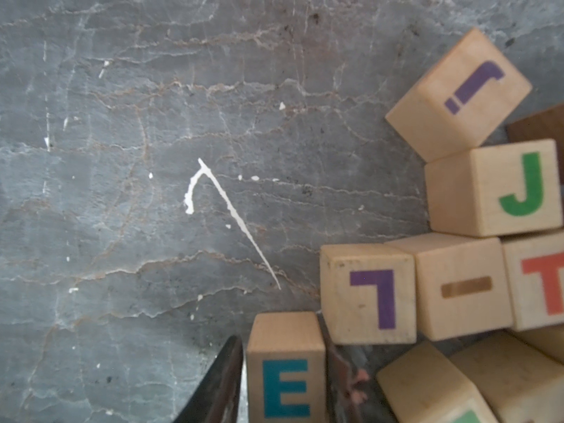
Of the spot at pixel (26, 388) and the spot at pixel (337, 374), which sits deeper in the scene?
spot at pixel (26, 388)
For the spot at pixel (380, 264) and the spot at pixel (132, 206), which is farther from the camera?
spot at pixel (132, 206)
Would you say the spot at pixel (471, 269) is behind the spot at pixel (283, 114), depth-wise, from the camera's view? (yes/no)
No.
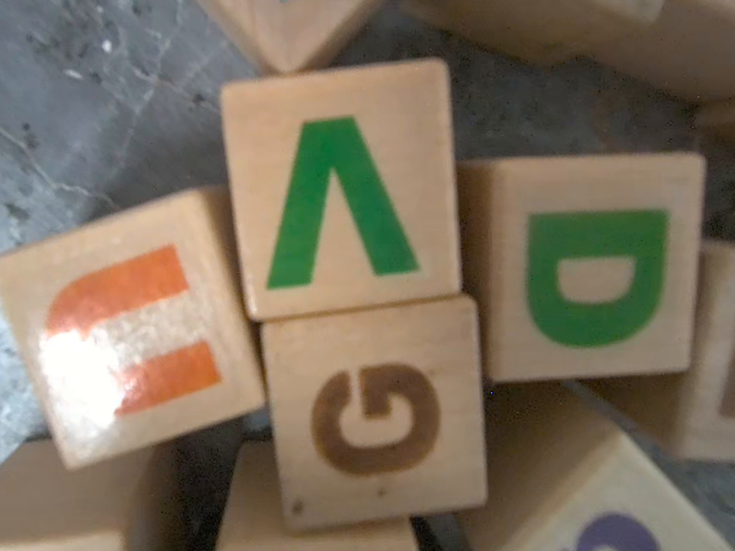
Of the spot at pixel (215, 105) and the spot at pixel (647, 5), which sits deeper in the scene?
spot at pixel (215, 105)
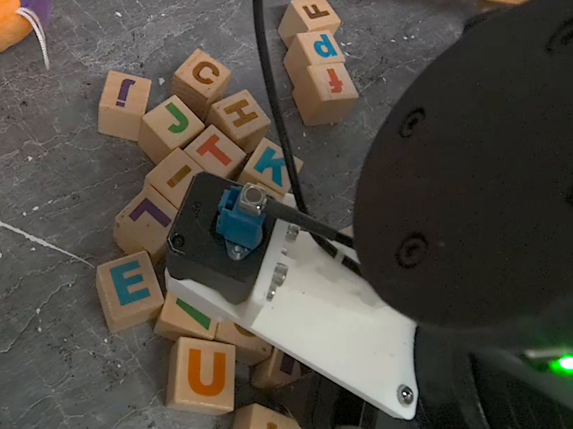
Of the spot at pixel (38, 423) and the spot at pixel (410, 206), which sits deeper in the scene?
spot at pixel (38, 423)
